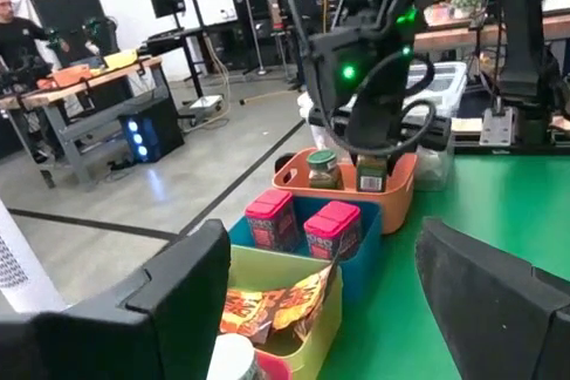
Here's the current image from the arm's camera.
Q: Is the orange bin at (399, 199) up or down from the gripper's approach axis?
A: Down.
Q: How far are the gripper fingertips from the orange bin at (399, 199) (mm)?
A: About 433 mm.
